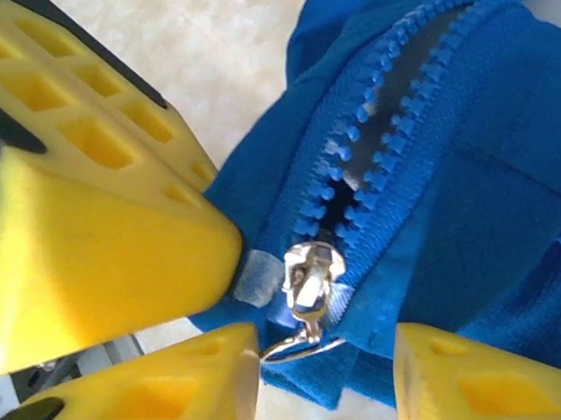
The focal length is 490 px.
left-right and up-down from the gripper axis to the silver zipper slider at column 309, row 280 = 0.3 cm to the left, 1.9 cm up
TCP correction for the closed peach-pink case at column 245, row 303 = Closed peach-pink case not visible
